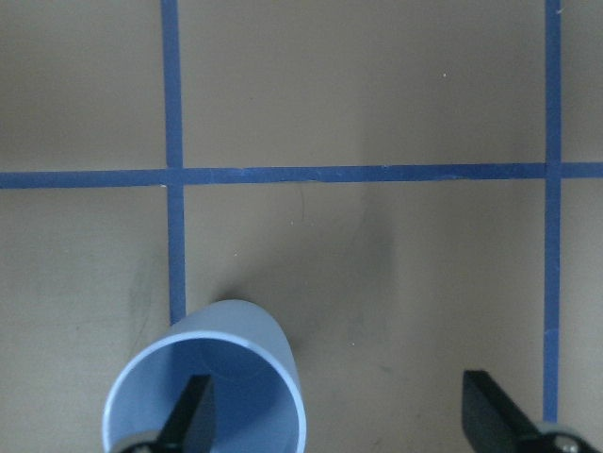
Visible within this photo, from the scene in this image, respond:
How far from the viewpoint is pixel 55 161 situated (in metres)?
0.263

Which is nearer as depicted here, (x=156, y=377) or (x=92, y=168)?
(x=156, y=377)

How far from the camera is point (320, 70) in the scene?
10.36 inches

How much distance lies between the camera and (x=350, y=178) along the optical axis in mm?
268

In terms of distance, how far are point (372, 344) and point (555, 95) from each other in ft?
0.623

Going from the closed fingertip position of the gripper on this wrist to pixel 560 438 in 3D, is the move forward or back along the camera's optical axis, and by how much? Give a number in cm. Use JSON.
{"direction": "back", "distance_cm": 5.7}

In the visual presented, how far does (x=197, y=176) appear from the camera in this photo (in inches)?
10.45

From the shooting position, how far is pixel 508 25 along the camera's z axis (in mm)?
264

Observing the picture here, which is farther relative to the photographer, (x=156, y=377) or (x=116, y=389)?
(x=156, y=377)

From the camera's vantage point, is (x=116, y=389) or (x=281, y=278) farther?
(x=281, y=278)

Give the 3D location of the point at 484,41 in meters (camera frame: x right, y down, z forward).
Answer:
(0.109, -0.112, 0.264)

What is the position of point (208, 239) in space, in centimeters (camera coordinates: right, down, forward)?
(-5.8, 0.8, 26.8)

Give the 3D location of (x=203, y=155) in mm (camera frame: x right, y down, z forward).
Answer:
(-60, -43, 265)

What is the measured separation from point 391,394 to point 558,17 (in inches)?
9.99

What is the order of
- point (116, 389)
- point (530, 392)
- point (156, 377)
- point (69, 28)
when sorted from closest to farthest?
point (116, 389)
point (156, 377)
point (69, 28)
point (530, 392)

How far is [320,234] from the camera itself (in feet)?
0.885

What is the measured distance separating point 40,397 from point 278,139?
0.716ft

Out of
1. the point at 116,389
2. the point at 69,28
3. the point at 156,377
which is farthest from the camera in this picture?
the point at 69,28

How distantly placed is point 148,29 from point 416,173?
18.2 cm

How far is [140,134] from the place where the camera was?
0.263m

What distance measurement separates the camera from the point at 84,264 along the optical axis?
0.877 ft

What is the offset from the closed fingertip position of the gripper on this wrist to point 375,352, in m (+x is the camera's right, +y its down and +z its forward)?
(0.034, 0.022, 0.116)

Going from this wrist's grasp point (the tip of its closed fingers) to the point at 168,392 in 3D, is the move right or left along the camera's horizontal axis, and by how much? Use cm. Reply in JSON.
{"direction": "left", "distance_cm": 8.0}

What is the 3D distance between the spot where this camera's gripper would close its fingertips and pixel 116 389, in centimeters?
8.5

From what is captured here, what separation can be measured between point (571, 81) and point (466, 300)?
0.486ft

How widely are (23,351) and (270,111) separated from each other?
0.697 feet

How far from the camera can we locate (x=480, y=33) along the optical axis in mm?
263
